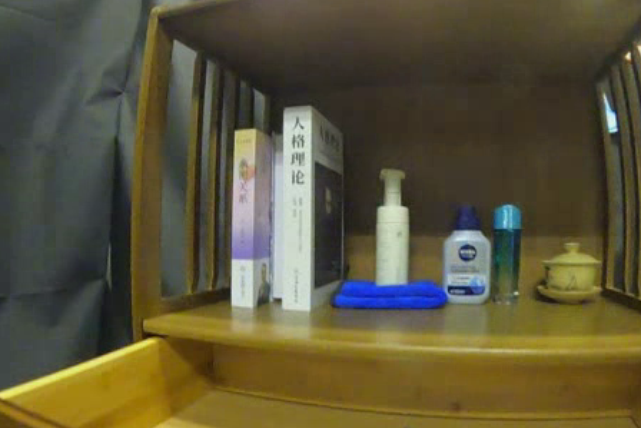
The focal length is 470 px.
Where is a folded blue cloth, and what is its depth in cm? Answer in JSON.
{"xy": [388, 295], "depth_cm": 52.2}
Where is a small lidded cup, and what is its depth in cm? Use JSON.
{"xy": [571, 271], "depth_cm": 49.4}
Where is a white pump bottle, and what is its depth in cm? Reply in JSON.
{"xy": [391, 229], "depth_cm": 58.0}
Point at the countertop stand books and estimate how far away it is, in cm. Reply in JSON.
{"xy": [292, 211], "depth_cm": 52.0}
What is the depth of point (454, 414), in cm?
42.0
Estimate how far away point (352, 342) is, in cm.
35.4
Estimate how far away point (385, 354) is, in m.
0.342
